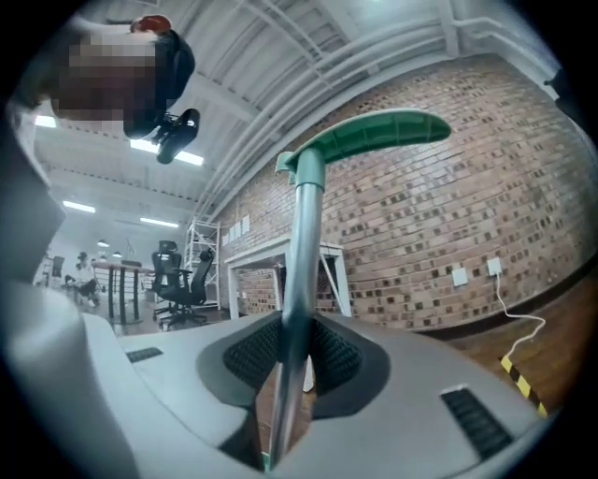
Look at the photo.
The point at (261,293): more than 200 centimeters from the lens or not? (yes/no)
No
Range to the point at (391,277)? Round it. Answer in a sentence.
From the lens, the point at (391,277) is about 79 centimeters away.
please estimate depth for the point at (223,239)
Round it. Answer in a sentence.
Looking through the camera, the point at (223,239) is about 267 centimeters away.
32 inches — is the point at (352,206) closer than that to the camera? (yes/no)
No
